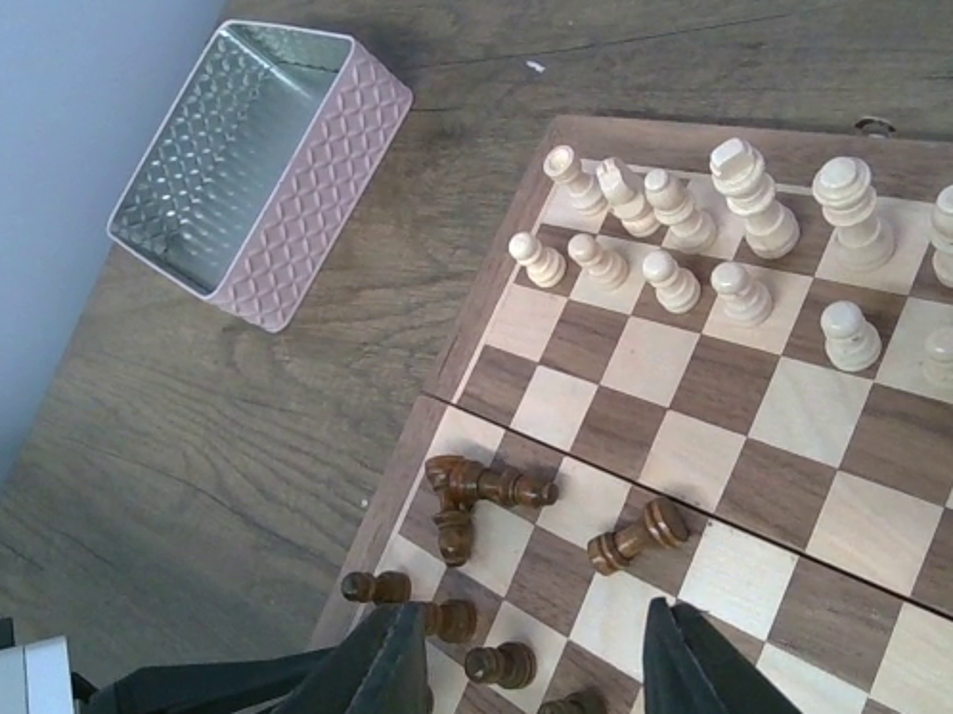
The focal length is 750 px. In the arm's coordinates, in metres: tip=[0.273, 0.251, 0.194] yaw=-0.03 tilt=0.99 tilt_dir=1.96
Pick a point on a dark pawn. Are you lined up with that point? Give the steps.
Dark pawn: at (509, 667)
Going straight down, the gripper lands at: (814, 689)
Offset right in the picture ≈ -0.097 m
Offset up in the picture ≈ 0.009 m
Picture right, in the arm's axes = (cos(yaw), sin(yaw)) = (cos(-0.03), sin(-0.03)) = (1.000, -0.030)
Picture up, in the arm's axes = (-sin(yaw), cos(yaw)) = (0.030, 1.000)
Move = offset right × picture right + offset up × picture up = -0.097 × (1.000, -0.030) + 0.009 × (0.030, 1.000) = (-0.097, 0.012) m
Goal = tip + move = (0.273, 0.251) + (-0.097, 0.012) = (0.176, 0.263) m
Length of the move = √((-0.097)² + 0.012²) = 0.098 m
Lined up (within 0.02 m)? 0.098 ≥ 0.02, so no
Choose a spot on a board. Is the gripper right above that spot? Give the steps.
Board: at (927, 580)
Going straight down, the gripper lands at: (814, 689)
Offset right in the picture ≈ 0.035 m
Offset up in the picture ≈ 0.027 m
Picture right, in the arm's axes = (cos(yaw), sin(yaw)) = (cos(-0.03), sin(-0.03)) = (1.000, -0.030)
Picture up, in the arm's axes = (-sin(yaw), cos(yaw)) = (0.030, 1.000)
Move = offset right × picture right + offset up × picture up = 0.035 × (1.000, -0.030) + 0.027 × (0.030, 1.000) = (0.036, 0.026) m
Goal = tip + move = (0.273, 0.251) + (0.036, 0.026) = (0.309, 0.277) m
Length of the move = √(0.036² + 0.026²) = 0.044 m
Lined up (within 0.02 m)? 0.044 ≥ 0.02, so no
